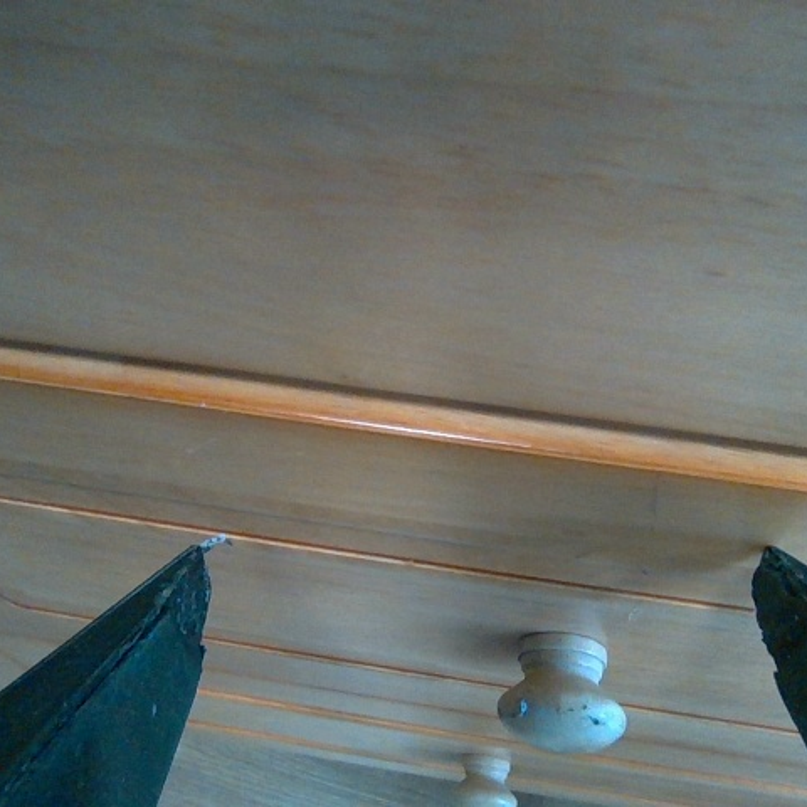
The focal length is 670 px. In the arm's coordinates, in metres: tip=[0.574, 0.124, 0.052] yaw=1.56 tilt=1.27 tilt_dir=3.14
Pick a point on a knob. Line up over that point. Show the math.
Knob: pixel (560, 696)
Where the gripper would land: (467, 561)
Offset right in the picture ≈ 0.020 m
Offset up in the picture ≈ -0.006 m
Picture right, in the arm's axes = (cos(yaw), sin(yaw)) = (cos(1.56), sin(1.56)) = (0.011, 1.000)
Picture up, in the arm's axes = (-sin(yaw), cos(yaw)) = (-1.000, 0.011)
Move = offset right × picture right + offset up × picture up = 0.020 × (0.011, 1.000) + (-0.006) × (-1.000, 0.011) = (0.006, 0.020) m
New position = tip + move = (0.574, 0.124) + (0.006, 0.020) = (0.580, 0.144) m
Distance to move = √(0.006² + 0.020²) = 0.021 m
Lined up to begin with (within 0.02 m)? 0.021 ≥ 0.02, so no
